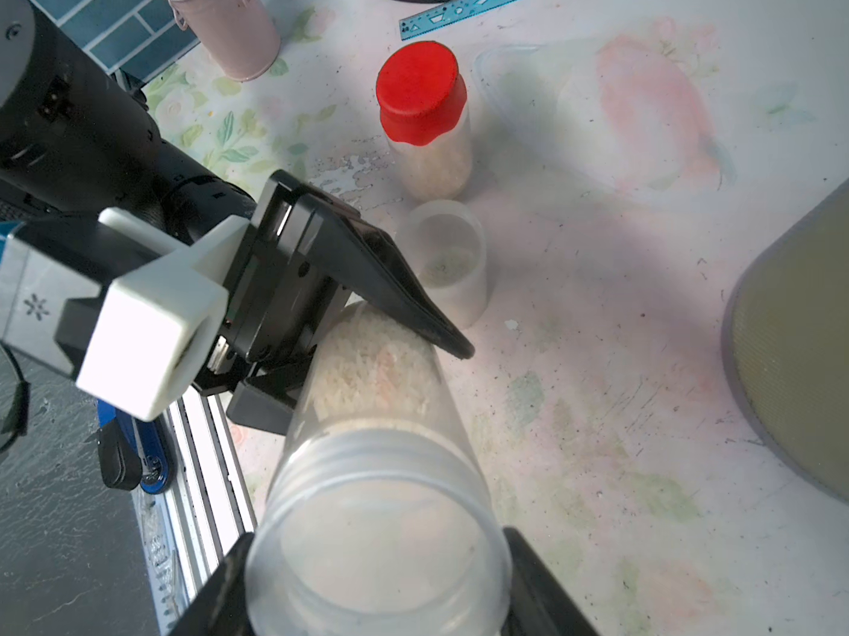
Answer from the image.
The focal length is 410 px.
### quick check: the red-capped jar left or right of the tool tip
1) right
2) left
1) right

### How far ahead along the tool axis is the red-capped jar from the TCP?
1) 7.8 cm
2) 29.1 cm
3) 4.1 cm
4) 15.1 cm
2) 29.1 cm

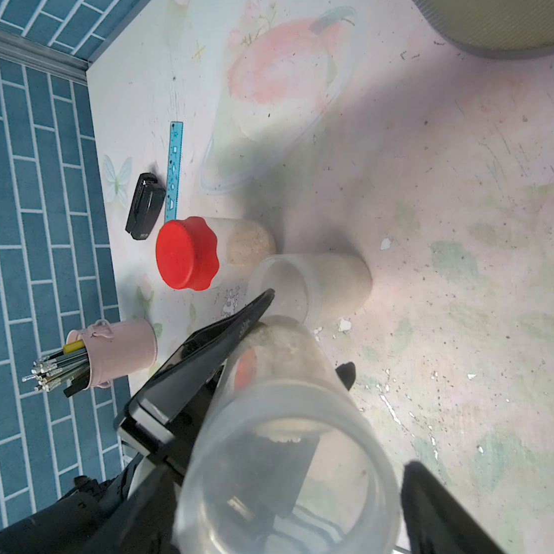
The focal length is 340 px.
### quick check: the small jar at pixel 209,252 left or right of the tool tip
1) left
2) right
1) left

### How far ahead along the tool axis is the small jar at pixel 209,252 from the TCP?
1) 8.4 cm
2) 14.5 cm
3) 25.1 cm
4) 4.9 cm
3) 25.1 cm

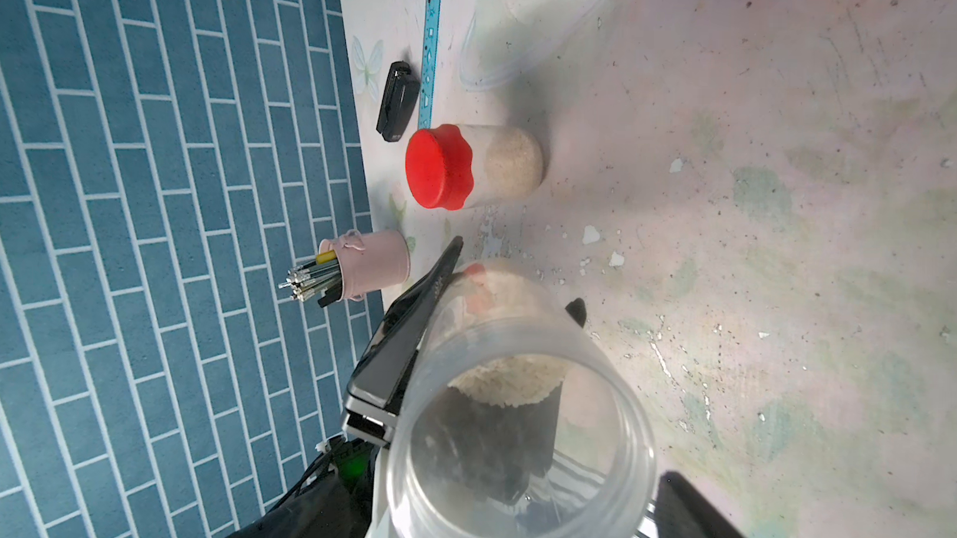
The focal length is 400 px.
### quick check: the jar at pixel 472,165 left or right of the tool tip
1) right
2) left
2) left

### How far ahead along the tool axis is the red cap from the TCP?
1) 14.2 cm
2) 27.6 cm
2) 27.6 cm

